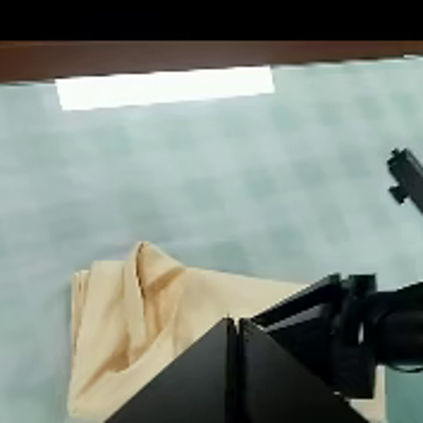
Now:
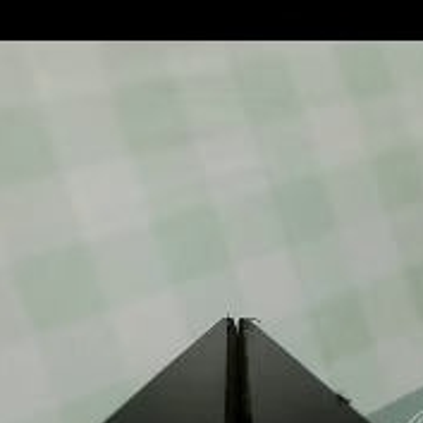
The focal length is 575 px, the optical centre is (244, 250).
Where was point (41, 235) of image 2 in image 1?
out of view
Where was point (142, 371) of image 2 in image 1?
out of view
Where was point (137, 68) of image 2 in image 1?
out of view
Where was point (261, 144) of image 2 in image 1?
[56, 258]
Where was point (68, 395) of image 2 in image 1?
out of view
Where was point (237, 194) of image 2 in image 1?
[37, 292]
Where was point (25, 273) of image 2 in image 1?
out of view
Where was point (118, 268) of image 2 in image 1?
out of view
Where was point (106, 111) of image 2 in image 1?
out of view
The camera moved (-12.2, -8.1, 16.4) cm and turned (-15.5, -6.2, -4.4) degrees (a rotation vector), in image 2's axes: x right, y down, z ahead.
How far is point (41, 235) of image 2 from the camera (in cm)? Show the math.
Match in image 1: out of view, so can't triangulate
Depth ≈ 30.9 cm
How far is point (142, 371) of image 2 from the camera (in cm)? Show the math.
Match in image 1: out of view, so can't triangulate
Depth ≈ 32.2 cm
